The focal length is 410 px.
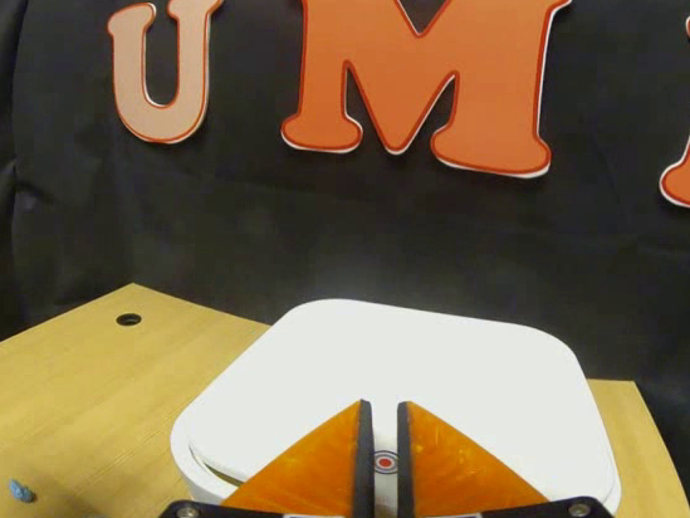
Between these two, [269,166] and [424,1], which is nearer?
[424,1]

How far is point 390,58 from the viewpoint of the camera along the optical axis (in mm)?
420

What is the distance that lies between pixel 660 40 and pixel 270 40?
1.636 ft

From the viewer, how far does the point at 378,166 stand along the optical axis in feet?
1.666

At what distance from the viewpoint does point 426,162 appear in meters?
0.480

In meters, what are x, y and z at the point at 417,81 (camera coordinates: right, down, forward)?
(0.083, -0.237, 0.424)

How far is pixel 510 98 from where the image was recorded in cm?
39.5

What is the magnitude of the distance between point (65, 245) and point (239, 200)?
48.0 centimetres

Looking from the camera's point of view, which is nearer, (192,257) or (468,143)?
(468,143)

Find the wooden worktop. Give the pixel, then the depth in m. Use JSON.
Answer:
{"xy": [74, 425], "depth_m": 0.426}

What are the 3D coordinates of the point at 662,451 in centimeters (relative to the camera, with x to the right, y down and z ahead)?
(46.3, 34.4, 38.7)

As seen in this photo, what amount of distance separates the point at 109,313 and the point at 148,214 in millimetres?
253

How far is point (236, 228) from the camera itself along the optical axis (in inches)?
26.05

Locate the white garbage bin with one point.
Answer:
[395, 375]

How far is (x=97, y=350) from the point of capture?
2.001ft

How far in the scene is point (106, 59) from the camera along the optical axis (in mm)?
580

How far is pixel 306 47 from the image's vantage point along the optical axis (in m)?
0.449

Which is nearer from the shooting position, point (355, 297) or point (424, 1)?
point (424, 1)

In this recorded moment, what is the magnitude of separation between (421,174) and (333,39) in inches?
8.96
